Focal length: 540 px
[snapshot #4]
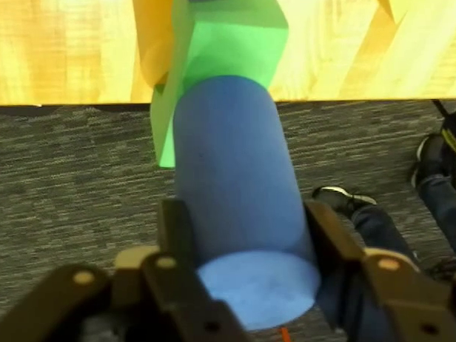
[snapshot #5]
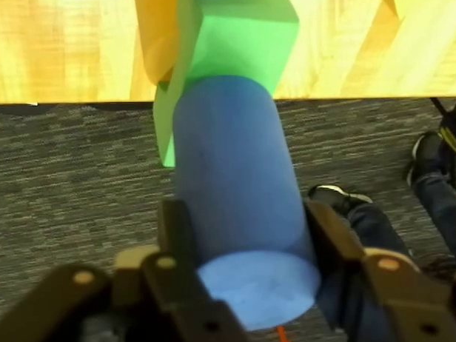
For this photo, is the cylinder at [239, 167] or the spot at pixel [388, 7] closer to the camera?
The cylinder at [239, 167].

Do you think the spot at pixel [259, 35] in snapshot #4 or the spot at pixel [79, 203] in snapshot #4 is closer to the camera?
The spot at pixel [259, 35] in snapshot #4.

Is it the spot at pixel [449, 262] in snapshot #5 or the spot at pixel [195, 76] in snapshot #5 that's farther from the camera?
The spot at pixel [449, 262] in snapshot #5.

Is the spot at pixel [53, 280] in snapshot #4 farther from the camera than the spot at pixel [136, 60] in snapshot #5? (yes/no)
No.

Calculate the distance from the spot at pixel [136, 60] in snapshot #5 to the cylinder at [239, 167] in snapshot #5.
Approximately 0.9 ft.

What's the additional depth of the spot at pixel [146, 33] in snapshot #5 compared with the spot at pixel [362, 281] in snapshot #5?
Approximately 0.4 ft.

